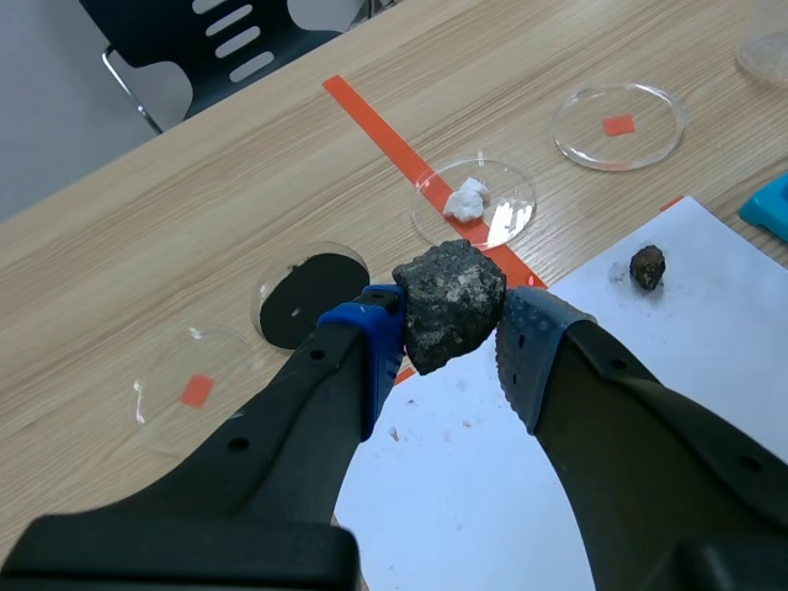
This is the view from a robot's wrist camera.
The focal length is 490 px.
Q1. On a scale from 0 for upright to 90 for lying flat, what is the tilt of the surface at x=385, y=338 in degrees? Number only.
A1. 1

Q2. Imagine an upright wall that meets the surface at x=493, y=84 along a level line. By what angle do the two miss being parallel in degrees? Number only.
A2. 90

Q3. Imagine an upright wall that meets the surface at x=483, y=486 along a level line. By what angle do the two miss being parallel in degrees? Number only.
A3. 90

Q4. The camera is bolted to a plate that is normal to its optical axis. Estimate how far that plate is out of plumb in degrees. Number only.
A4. 56

